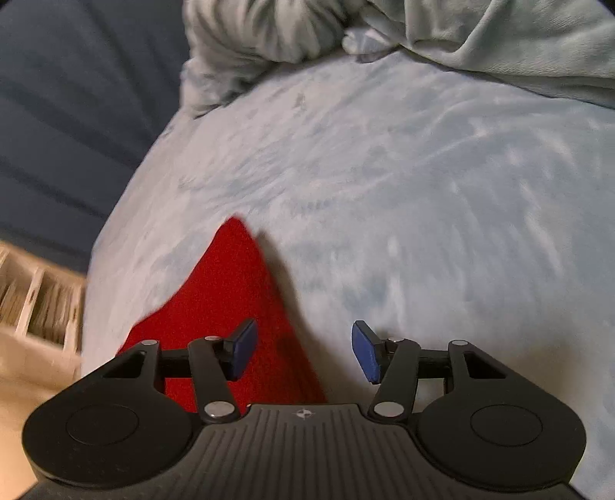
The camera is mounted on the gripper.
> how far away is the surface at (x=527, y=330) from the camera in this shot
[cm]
12 centimetres.
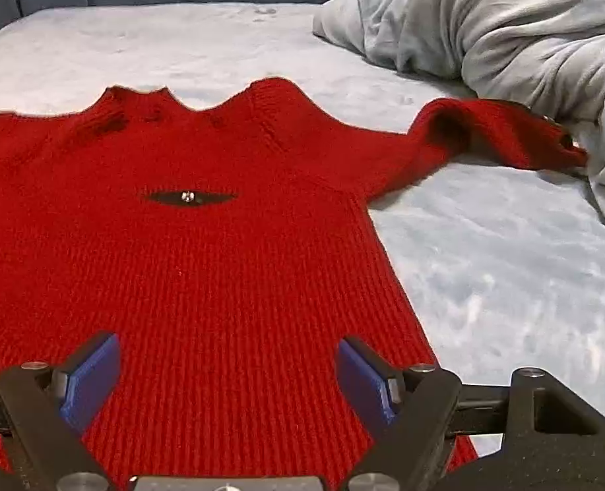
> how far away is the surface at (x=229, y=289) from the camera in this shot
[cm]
34 centimetres.
